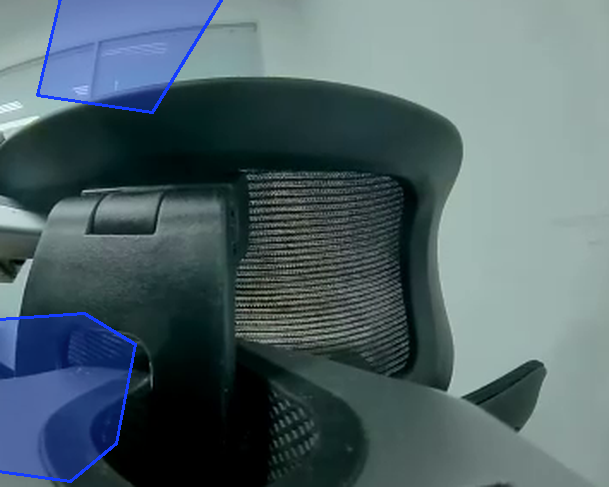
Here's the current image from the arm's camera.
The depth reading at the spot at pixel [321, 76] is 1156 mm.
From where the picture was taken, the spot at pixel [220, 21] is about 1173 mm away.
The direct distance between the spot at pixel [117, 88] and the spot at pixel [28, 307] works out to 1665 mm.
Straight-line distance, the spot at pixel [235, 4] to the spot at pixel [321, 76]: 811 mm.
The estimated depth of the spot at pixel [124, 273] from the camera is 65 mm.
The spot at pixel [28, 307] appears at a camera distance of 54 mm.
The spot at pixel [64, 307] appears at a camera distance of 58 mm.
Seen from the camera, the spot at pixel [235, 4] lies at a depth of 1184 mm.
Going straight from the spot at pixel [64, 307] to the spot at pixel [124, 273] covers 25 mm.
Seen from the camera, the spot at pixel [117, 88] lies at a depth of 1059 mm.
